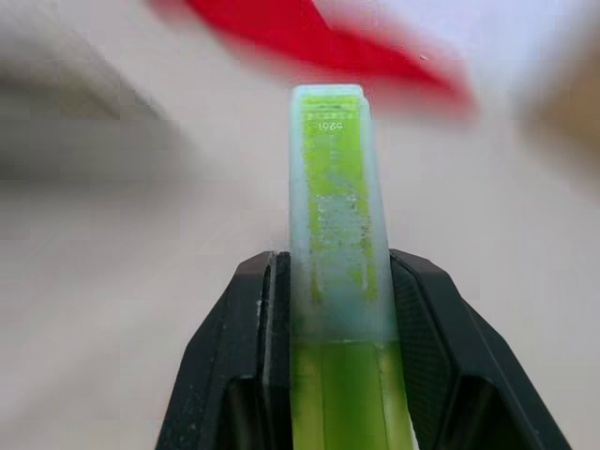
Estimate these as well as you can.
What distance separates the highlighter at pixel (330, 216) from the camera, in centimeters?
9.1 centimeters
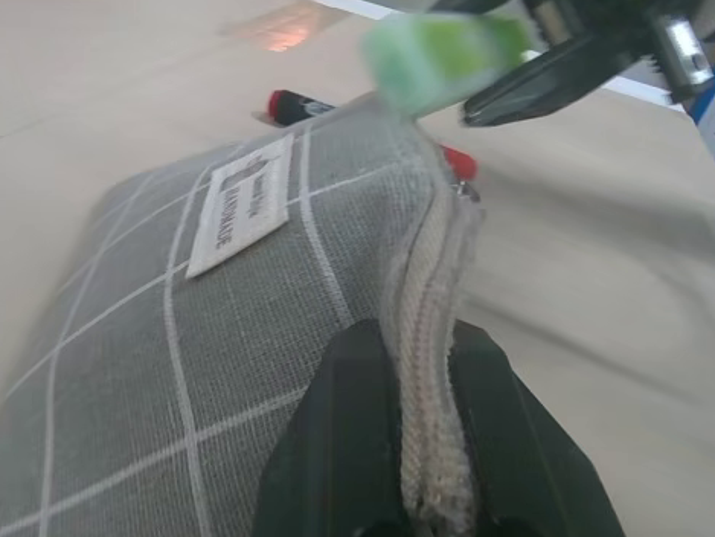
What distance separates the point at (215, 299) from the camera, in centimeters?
12.1 centimeters
